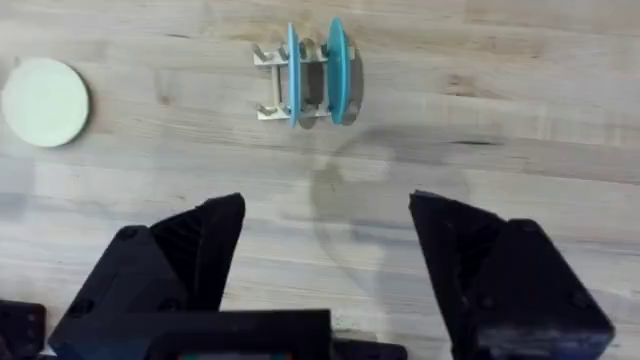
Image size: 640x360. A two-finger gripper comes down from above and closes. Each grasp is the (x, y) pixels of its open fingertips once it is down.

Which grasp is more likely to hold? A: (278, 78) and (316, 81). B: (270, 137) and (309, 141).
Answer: A

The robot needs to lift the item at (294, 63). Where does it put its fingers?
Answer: [[283, 78], [311, 78]]

